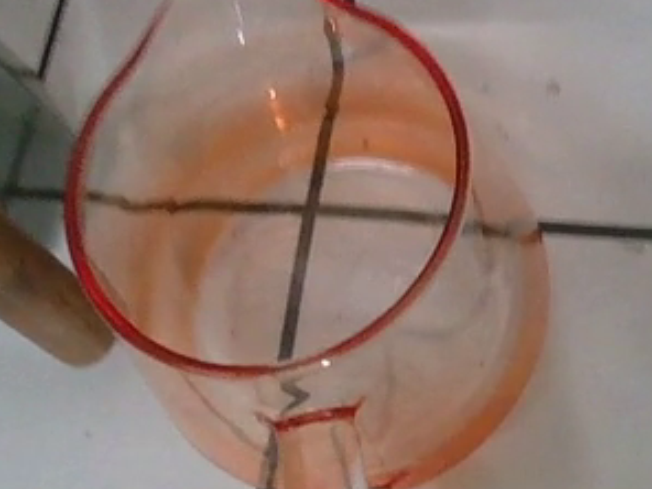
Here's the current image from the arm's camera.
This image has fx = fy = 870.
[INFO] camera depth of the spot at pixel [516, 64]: 24.8 cm
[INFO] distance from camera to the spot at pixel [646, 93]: 23.6 cm
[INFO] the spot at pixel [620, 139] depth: 23.3 cm
